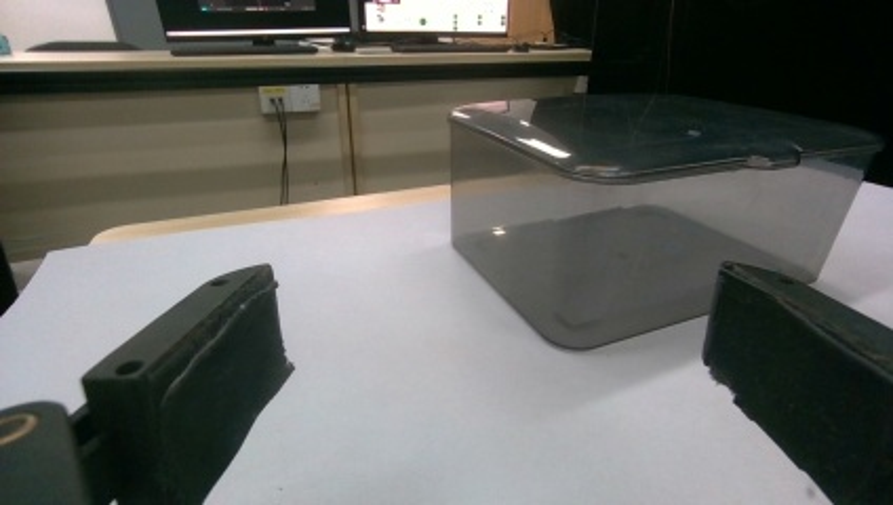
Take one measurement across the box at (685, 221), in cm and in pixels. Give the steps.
Physical span ≈ 25.7 cm
Endpoints: (451, 221), (843, 221)
Span in pixels = 843 - 451 = 392 px
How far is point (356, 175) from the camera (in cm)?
155.0
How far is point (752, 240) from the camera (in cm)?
26.5
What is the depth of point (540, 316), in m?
0.257
